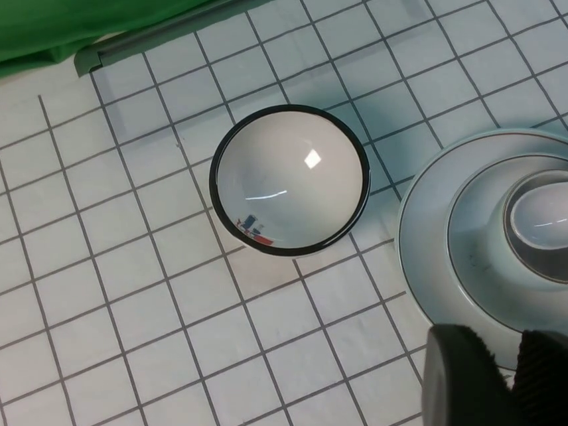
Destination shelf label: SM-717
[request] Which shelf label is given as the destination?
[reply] The destination shelf label is SM-717.
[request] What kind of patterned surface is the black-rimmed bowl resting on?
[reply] A white surface with a dark grid
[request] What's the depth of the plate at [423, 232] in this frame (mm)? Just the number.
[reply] 434
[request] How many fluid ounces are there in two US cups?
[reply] 16 fluid ounces
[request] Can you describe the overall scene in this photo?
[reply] A white bowl with a black rim sits on a white surface marked with a dark grid, seen from above. To its right is a stack of round, pale grey-blue dishes with a smaller round piece in the middle. Something green lies along the top left, and dark gripper fingers show at the bottom right.
